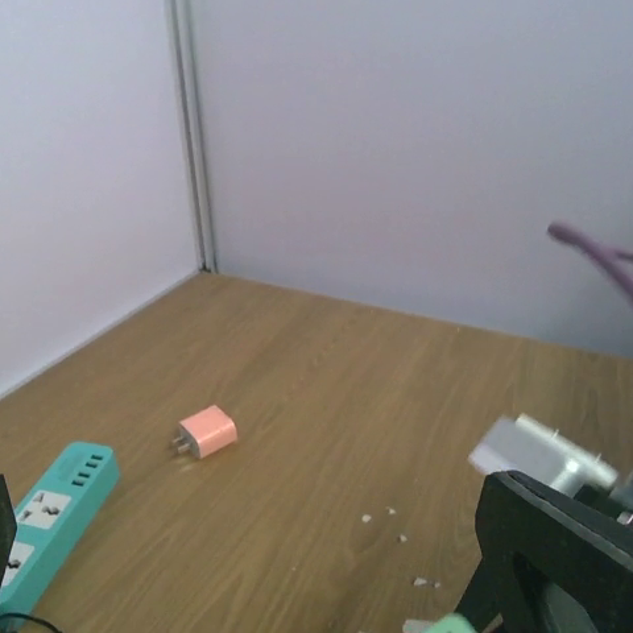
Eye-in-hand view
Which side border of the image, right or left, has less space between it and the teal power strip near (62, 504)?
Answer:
left
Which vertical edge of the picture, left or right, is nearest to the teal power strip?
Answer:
left
